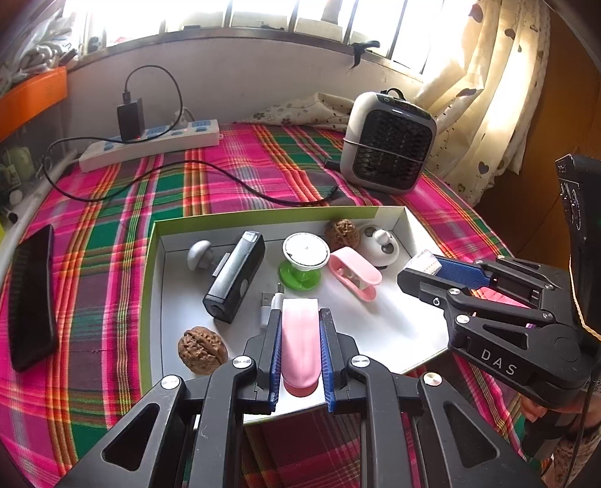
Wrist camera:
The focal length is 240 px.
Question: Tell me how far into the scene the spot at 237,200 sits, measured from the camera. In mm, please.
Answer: About 238 mm.

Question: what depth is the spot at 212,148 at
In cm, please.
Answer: About 33.5 cm.

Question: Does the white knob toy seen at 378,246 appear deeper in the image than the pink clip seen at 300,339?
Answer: Yep.

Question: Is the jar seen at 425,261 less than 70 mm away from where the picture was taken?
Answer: Nope.

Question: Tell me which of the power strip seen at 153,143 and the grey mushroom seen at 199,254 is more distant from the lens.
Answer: The power strip.

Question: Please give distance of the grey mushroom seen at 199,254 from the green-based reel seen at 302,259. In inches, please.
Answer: About 2.9 in.

